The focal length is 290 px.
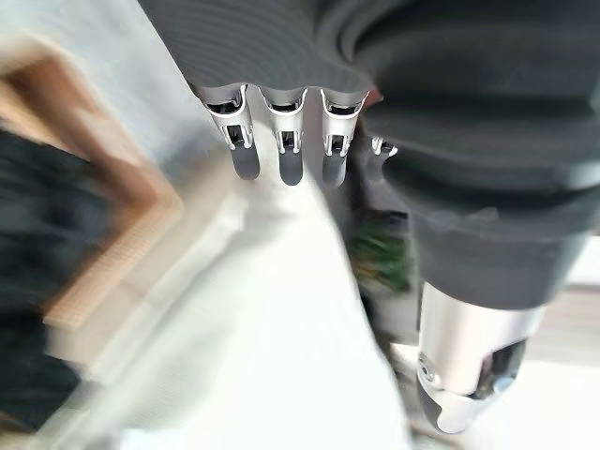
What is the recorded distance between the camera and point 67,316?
411mm

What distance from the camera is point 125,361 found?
429 mm

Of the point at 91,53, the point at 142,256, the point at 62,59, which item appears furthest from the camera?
the point at 91,53

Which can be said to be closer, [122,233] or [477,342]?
[477,342]

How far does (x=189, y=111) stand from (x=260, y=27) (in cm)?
99.7

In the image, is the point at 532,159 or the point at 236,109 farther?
the point at 236,109

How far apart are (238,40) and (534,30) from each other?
2.29 inches

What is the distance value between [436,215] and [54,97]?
23.58 inches

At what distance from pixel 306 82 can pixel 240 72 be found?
0.018 metres

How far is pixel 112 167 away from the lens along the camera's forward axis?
510 millimetres

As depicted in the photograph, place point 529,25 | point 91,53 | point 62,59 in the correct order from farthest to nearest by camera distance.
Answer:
point 91,53 → point 62,59 → point 529,25

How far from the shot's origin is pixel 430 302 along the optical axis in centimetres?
6.6

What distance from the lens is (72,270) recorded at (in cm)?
40.9

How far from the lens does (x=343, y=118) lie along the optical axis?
0.132 meters

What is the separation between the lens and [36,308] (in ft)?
1.218

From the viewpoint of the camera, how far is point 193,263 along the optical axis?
22.45 inches

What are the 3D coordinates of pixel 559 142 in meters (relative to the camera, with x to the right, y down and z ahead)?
(0.037, -0.015, 0.042)

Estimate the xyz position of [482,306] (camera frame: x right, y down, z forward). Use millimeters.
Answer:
(34, 12, 57)

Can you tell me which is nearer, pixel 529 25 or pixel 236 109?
pixel 529 25

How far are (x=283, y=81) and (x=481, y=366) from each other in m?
0.088

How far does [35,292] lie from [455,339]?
488 mm

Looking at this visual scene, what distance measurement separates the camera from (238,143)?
152 millimetres

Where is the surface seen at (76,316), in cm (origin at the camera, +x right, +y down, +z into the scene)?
(-33.2, 10.7, 41.9)
